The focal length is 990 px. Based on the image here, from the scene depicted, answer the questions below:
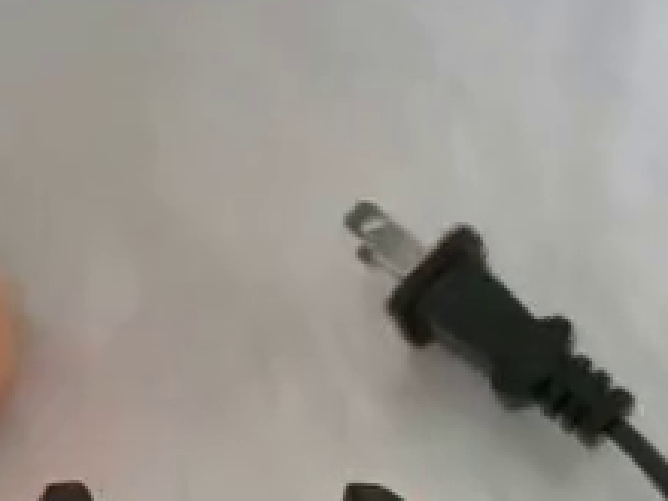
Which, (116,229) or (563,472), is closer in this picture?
(563,472)

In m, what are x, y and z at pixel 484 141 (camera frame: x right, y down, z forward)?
(0.028, -0.021, 0.209)

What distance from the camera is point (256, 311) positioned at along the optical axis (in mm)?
196

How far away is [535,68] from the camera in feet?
0.707

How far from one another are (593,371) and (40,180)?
0.122m

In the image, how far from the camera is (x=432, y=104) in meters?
0.215

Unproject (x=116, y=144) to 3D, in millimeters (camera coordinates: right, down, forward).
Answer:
(-49, -24, 221)

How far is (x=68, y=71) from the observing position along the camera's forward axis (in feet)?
0.768

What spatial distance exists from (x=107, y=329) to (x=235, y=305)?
2.7 centimetres

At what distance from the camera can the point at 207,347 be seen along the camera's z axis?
19.4cm

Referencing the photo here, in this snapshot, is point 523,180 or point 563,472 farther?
point 523,180

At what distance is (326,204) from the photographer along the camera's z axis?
0.206 meters

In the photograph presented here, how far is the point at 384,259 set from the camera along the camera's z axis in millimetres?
190

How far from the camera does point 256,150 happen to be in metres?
0.215

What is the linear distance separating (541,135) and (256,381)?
0.073 m

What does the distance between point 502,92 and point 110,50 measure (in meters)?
0.089

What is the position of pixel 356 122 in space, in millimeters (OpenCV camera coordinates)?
(3, -26, 215)

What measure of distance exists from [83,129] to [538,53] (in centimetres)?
9.7

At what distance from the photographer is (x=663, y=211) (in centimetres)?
19.7
